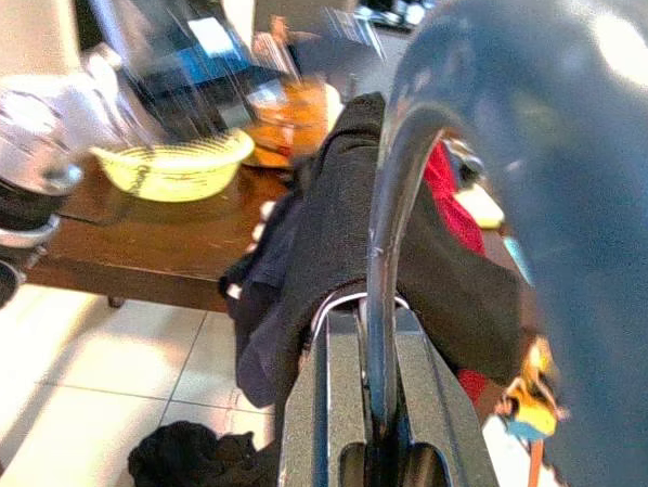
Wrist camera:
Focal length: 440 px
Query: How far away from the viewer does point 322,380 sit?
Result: Seen from the camera, point 322,380 lies at a depth of 73 mm.
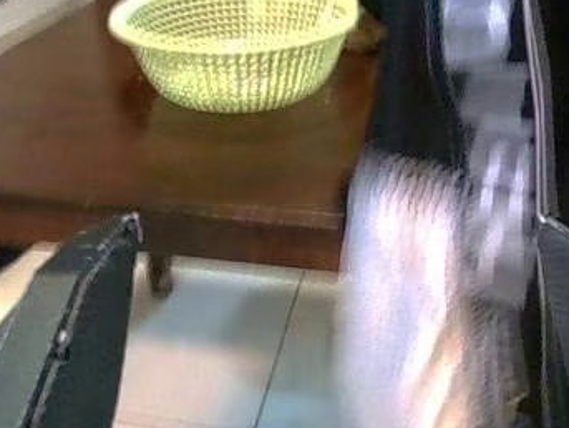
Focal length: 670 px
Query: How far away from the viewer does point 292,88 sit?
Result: Seen from the camera, point 292,88 lies at a depth of 754 mm.
